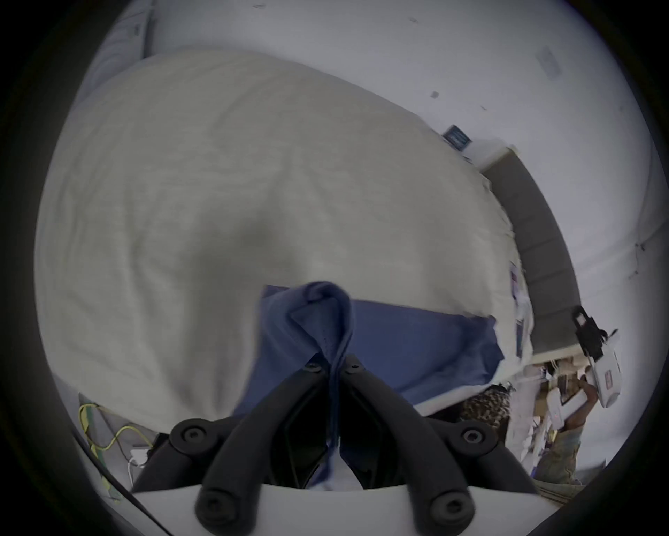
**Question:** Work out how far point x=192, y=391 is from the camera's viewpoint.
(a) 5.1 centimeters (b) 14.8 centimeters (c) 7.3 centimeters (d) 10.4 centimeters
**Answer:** b

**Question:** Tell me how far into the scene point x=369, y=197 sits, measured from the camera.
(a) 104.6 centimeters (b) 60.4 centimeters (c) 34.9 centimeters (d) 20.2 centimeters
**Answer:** c

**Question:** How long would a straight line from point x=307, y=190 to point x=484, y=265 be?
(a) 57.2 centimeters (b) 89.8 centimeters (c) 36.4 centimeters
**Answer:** a

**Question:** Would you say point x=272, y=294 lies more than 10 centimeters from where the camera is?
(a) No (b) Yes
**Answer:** b

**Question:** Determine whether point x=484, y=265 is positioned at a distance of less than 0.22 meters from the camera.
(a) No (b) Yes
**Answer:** a

